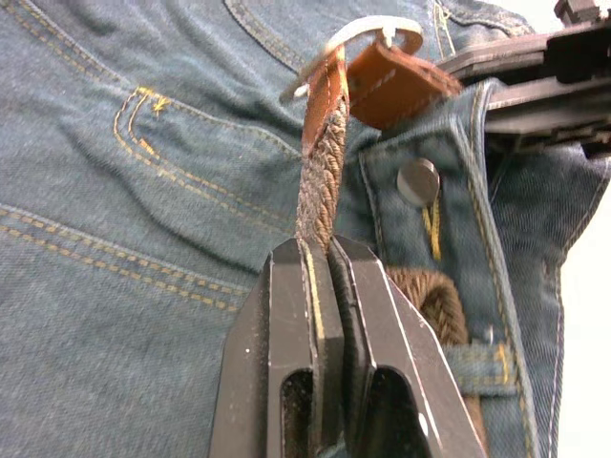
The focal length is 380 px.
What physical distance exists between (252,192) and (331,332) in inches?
4.90

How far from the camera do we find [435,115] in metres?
0.134

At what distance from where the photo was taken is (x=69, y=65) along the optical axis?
0.196 metres

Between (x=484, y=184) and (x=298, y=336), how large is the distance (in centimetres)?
9.2

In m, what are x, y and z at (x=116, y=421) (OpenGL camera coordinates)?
(-0.063, -0.066, -0.128)

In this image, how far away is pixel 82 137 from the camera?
0.586ft

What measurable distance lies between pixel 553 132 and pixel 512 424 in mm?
99

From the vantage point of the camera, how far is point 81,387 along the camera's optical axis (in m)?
0.131

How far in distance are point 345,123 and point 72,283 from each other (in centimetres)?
12.2

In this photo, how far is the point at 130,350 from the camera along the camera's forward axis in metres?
0.138

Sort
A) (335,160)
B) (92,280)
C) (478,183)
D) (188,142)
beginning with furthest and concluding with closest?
1. (188,142)
2. (92,280)
3. (478,183)
4. (335,160)

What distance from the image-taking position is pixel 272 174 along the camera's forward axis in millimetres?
185

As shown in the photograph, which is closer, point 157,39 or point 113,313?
point 113,313

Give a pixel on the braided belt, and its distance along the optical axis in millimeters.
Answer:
[320,181], 93 millimeters

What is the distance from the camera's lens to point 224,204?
0.173 m

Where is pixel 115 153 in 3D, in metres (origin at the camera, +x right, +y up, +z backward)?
(-0.088, 0.035, -0.177)

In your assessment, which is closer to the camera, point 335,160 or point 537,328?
point 335,160

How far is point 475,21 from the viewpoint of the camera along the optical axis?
266 mm
